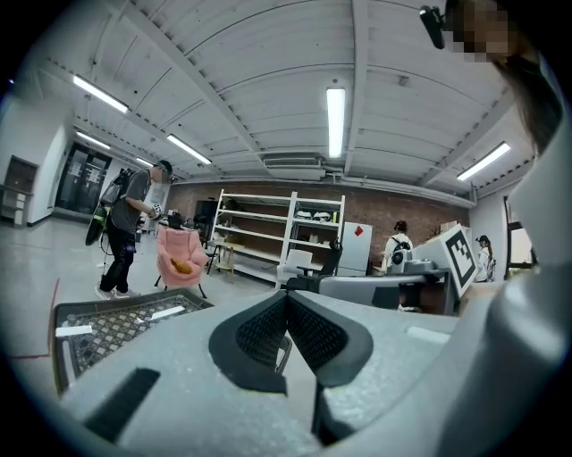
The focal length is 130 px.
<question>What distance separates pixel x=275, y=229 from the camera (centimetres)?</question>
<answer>347.9 cm</answer>
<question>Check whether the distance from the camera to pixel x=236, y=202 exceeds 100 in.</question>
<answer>yes</answer>
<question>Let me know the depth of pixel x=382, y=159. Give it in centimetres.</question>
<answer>228.5 cm</answer>
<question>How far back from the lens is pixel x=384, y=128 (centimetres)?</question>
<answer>158.1 cm</answer>
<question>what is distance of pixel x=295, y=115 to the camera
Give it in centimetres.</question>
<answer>181.3 cm</answer>
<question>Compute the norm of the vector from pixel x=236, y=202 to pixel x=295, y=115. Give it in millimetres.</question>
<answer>2813 mm</answer>
